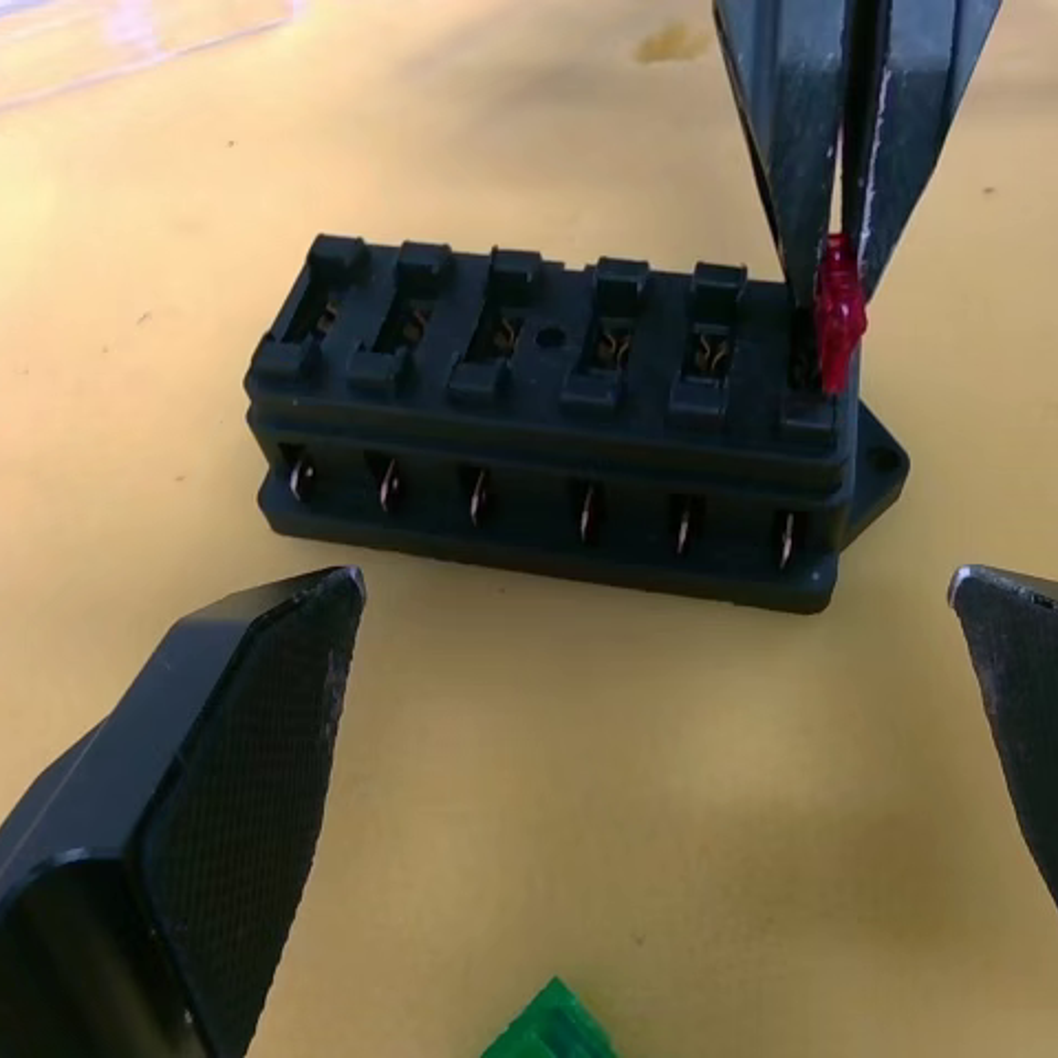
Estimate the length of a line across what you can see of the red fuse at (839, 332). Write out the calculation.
Physical span ≈ 2.1 cm
Endpoints: (839, 232), (839, 391)
Apparent span = 391 - 232 = 159 px
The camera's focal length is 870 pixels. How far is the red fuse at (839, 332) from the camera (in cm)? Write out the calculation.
Distance from the camera = focal length × physical span / apparent span = 870 × 2.1 / 159 = 11.5 cm
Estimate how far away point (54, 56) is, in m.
0.215
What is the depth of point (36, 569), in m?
0.137
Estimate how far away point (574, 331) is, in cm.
12.6
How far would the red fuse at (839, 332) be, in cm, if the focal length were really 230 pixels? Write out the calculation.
Distance from the camera = focal length × physical span / apparent span = 230 × 2.1 / 159 = 3.0 cm
